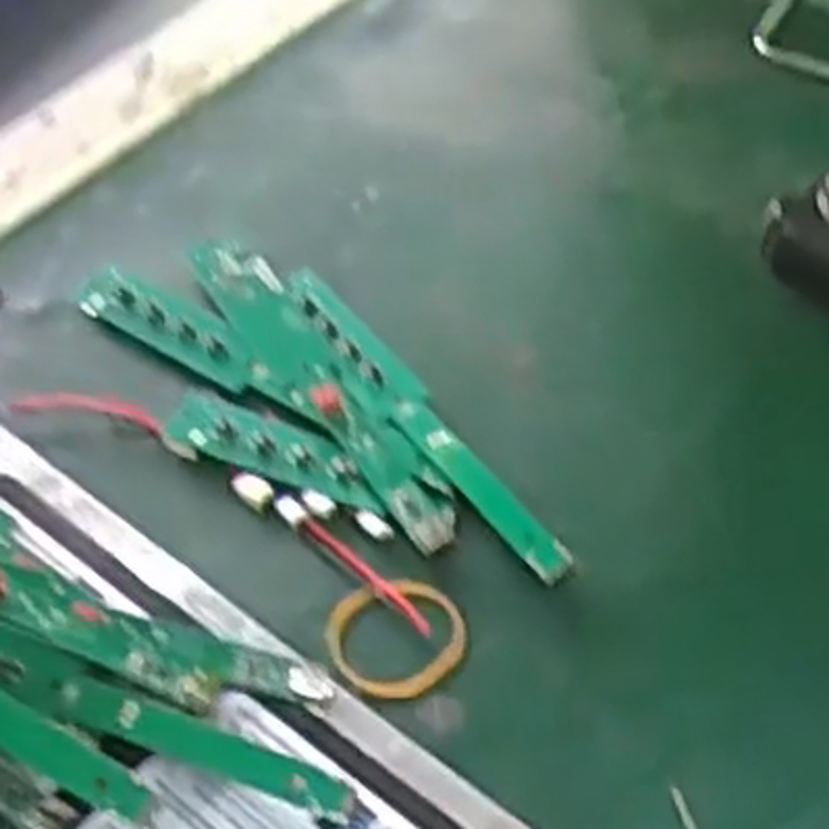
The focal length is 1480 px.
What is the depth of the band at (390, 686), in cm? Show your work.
Endpoints: (324, 639), (468, 639)
Actual span: about 3.7 cm
Apparent span = 468 - 324 = 144 px
Distance from the camera = focal length * actual span / apparent span = 1480 * 3.7 / 144 = 38.0 cm
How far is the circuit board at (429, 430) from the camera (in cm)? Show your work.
Endpoints: (290, 283), (570, 571)
Actual span: about 11.3 cm
Apparent span = sqrt((570 - 290)^2 + (571 - 283)^2) = 402 px
Distance from the camera = focal length * actual span / apparent span = 1480 * 11.3 / 402 = 41.6 cm
